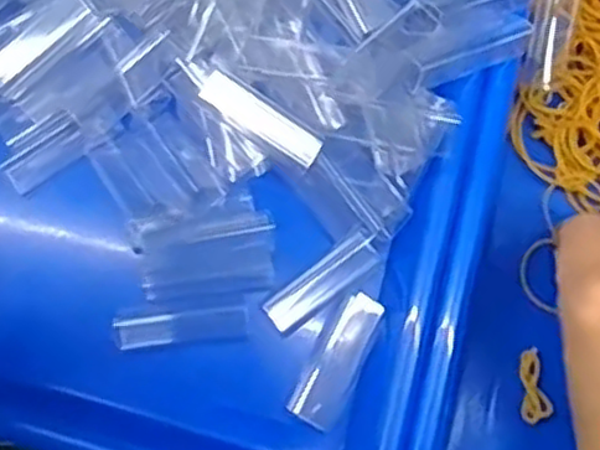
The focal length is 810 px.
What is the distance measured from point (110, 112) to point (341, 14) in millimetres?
109

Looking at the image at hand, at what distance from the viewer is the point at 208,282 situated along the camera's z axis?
0.351 metres

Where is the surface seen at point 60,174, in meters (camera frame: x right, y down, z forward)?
(-0.106, -0.023, 0.350)

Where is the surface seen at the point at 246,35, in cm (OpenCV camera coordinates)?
(-2.3, -7.9, 32.8)

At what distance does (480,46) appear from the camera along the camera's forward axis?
1.117ft

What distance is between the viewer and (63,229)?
13.90 inches

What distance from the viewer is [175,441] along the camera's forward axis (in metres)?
0.339

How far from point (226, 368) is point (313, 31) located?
0.145 m

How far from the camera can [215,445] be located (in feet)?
1.107

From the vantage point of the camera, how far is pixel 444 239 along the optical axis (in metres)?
0.336

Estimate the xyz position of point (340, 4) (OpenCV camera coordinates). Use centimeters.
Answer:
(1.6, -9.2, 32.7)

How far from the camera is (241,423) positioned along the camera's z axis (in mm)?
342

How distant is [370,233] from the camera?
1.141ft

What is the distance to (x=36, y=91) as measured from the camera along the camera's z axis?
33.9cm
